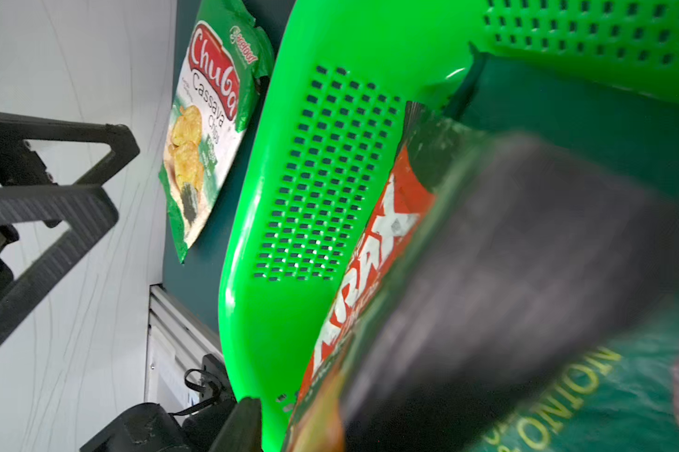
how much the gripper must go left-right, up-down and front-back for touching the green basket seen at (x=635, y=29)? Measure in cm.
Right: 13.3 centimeters / up: 10.2 centimeters / forward: 8.3 centimeters.
